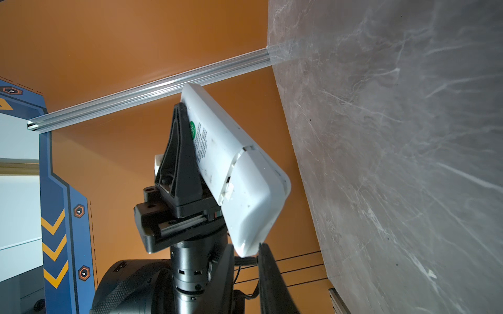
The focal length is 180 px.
> Give the along-axis distance from the fingertip plane to the remote control at (231, 163). I need it in cm. No need to be exact. Digits only.
3
> in my own camera frame should I move up or down so I'm pointing straight at the remote control at (231, 163)
up
